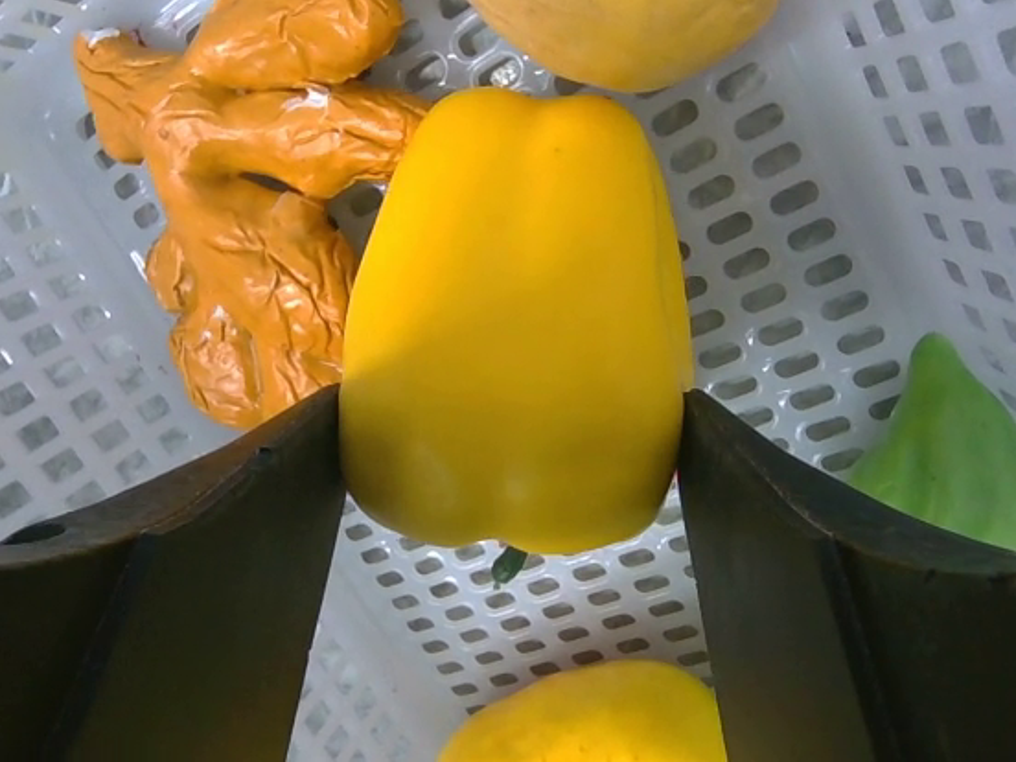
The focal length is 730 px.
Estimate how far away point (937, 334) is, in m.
0.159
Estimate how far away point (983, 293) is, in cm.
13.7
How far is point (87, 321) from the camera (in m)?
0.201
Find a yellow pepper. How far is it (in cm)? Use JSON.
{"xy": [516, 346], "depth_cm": 11.9}
